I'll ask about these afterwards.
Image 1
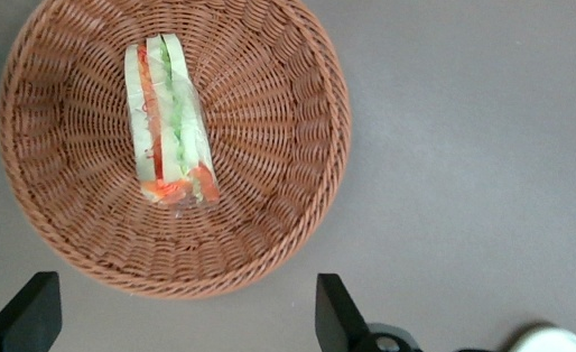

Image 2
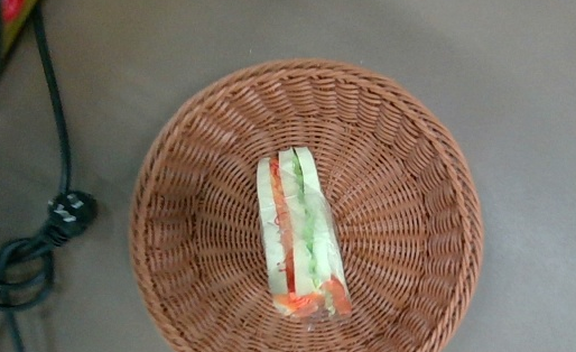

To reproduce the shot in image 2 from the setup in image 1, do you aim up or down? up
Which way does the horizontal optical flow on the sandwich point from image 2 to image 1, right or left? left
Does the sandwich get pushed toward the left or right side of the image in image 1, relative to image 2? left
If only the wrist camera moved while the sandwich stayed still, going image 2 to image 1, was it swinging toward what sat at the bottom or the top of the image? the bottom
